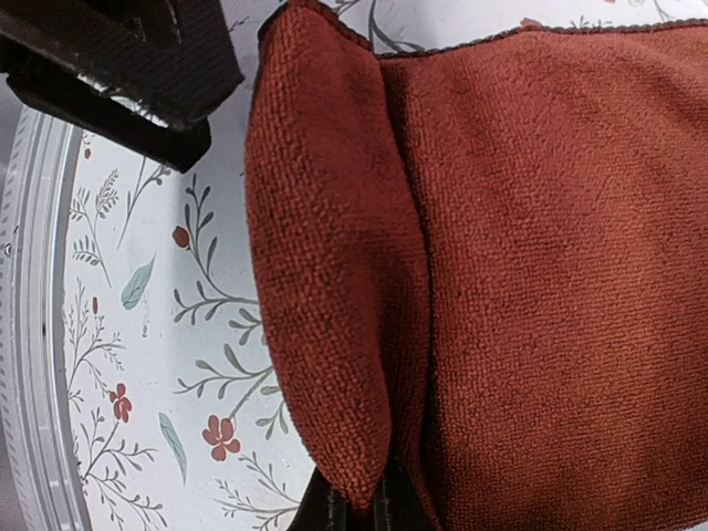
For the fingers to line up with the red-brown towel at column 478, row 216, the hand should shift 3.0 cm right.
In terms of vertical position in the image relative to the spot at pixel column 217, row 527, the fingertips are further up.
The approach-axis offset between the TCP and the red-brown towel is 2.5 cm.
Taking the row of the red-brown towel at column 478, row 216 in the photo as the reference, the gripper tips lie below it.
